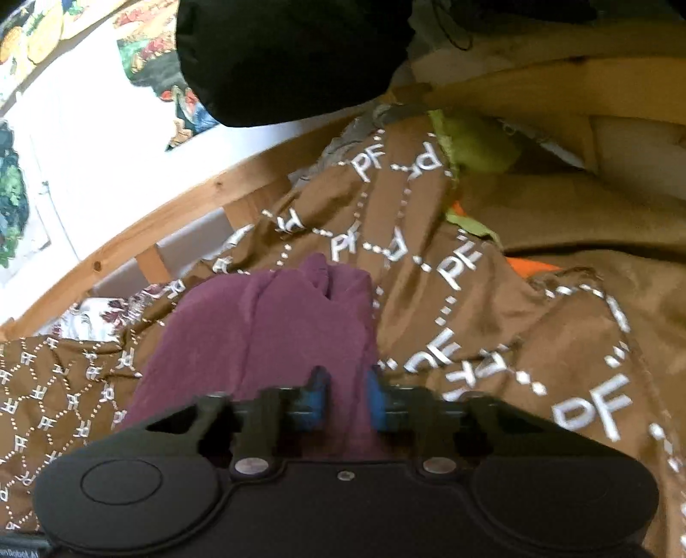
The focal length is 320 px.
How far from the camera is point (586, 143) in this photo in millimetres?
210

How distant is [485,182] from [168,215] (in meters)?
0.483

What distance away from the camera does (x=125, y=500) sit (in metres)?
0.037

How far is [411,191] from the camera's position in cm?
23.0

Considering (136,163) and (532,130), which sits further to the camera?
(136,163)

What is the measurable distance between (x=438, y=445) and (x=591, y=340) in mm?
107

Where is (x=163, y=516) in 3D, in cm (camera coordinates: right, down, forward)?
(-3.1, 3.7, 3.7)

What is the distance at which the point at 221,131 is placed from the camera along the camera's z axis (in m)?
0.484

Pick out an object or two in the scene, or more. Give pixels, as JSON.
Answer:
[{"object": "maroon garment", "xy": [274, 330]}]

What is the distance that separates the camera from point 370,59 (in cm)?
23.0

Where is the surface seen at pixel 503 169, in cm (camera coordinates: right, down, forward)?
(14.4, -11.7, 25.4)

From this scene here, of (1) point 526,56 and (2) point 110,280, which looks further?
(2) point 110,280

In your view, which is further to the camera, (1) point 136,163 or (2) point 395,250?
(1) point 136,163

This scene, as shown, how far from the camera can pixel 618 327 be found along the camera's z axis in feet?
0.369

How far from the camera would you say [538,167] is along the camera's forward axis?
235 millimetres

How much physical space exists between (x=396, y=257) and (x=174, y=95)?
535mm

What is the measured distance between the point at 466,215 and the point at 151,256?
0.517m

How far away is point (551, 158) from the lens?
0.768 feet
